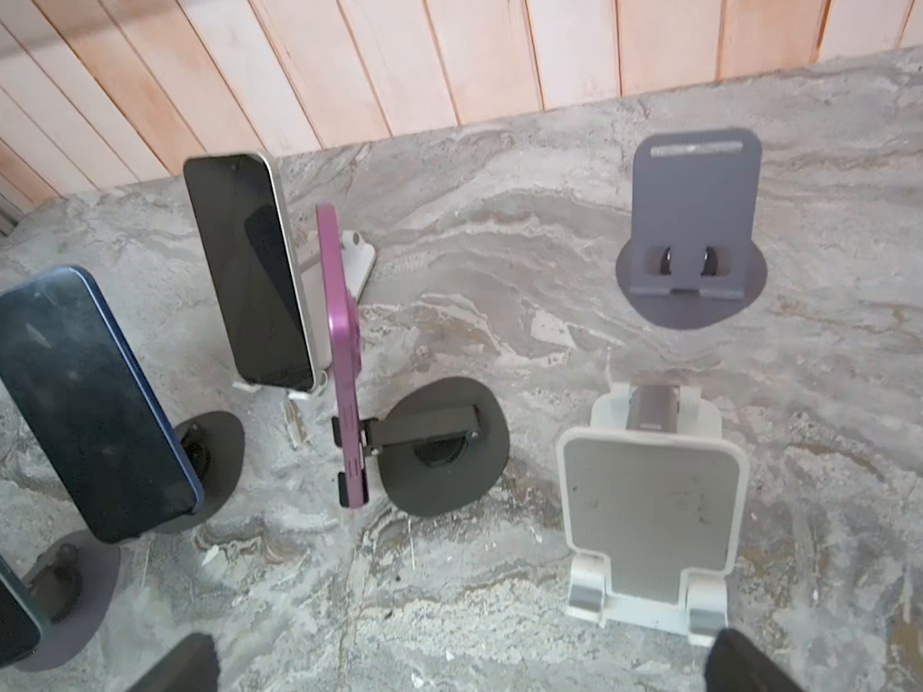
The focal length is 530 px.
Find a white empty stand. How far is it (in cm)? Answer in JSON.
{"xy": [649, 518], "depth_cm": 20.6}
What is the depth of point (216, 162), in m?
0.314
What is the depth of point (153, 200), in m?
0.590
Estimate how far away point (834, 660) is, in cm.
21.8
